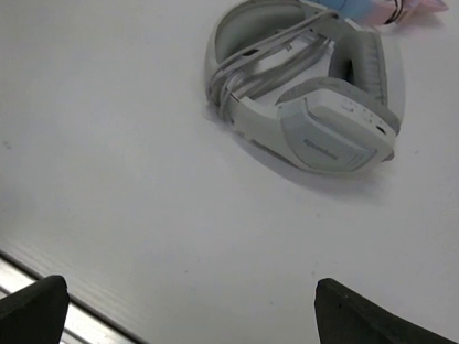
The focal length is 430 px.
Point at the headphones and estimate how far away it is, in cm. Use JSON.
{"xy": [334, 125], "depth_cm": 37.8}
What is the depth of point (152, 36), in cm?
48.1
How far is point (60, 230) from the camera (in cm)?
38.0
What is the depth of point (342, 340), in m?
0.12
